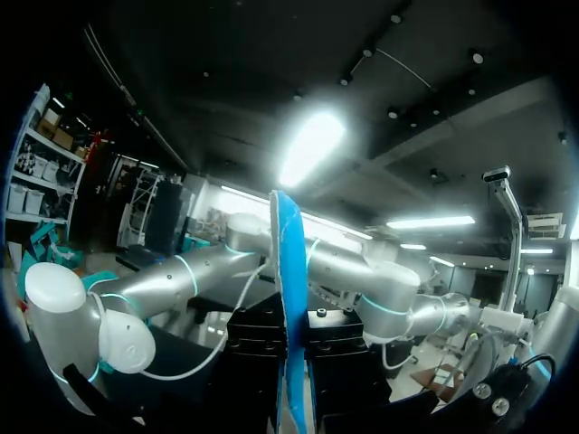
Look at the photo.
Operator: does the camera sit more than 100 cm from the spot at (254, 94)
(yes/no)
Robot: Yes
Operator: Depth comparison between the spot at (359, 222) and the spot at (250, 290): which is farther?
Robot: The spot at (359, 222)
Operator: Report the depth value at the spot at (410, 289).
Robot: Roughly 34 cm
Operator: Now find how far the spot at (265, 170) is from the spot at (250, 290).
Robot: Roughly 401 cm
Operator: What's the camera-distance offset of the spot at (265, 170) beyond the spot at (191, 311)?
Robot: Roughly 395 cm
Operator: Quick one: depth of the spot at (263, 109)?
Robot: Roughly 268 cm
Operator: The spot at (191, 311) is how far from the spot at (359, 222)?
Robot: Roughly 572 cm
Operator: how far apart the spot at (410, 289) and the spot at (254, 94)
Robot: Roughly 303 cm
